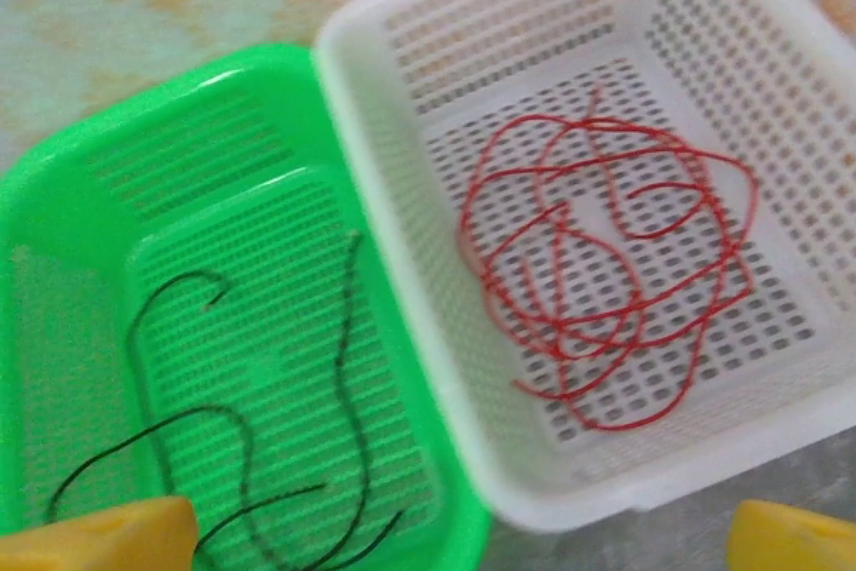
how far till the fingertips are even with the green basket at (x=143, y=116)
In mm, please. ~336mm
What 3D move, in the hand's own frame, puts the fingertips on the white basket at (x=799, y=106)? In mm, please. 192mm right, 42mm up and 268mm forward
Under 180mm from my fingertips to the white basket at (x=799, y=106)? No
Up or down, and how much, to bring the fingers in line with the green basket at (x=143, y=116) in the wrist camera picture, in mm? 30mm up
